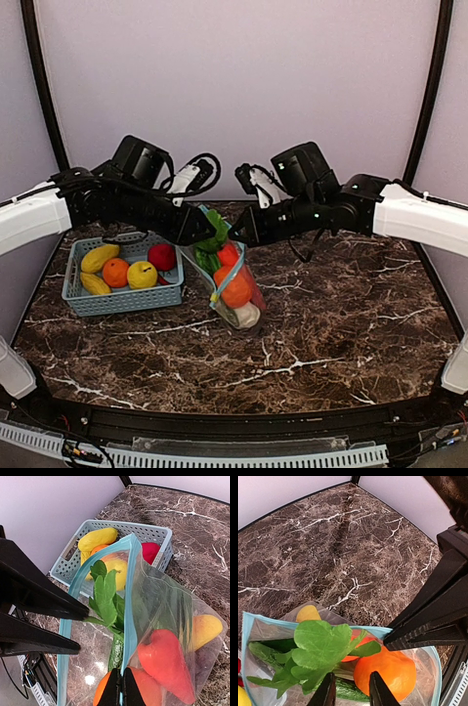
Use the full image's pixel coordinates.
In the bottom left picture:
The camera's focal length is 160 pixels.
The range from the camera to the spot at pixel x=198, y=605 is 29.6 centimeters.
Of the spot at pixel x=209, y=519 and the spot at pixel x=189, y=492, the camera is farther from the spot at pixel x=189, y=492.
Seen from the camera, the spot at pixel x=209, y=530 lies at a depth of 36.4 centimeters.
The z-distance from the camera to the spot at pixel x=5, y=501 is 41.0 centimeters.
The distance between the camera and the spot at pixel x=117, y=681 comes out to 7.5 centimeters.
The distance from the spot at pixel x=189, y=492 to the spot at pixel x=164, y=502 is 9.9 centimeters.
The spot at pixel x=164, y=502 appears at a camera distance of 47.9 centimeters.
